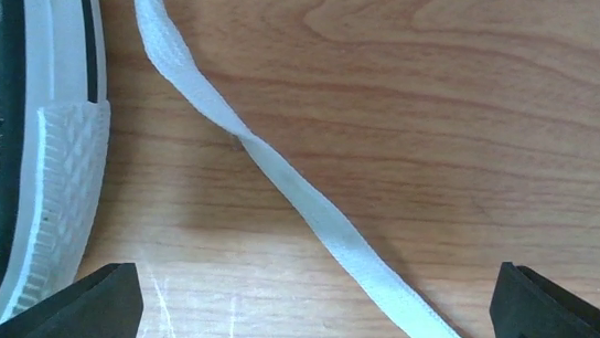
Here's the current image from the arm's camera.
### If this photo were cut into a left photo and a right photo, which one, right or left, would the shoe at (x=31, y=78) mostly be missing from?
Right.

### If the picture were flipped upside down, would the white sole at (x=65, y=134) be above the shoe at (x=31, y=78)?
Yes.

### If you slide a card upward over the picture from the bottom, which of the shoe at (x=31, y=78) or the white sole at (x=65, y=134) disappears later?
The shoe.

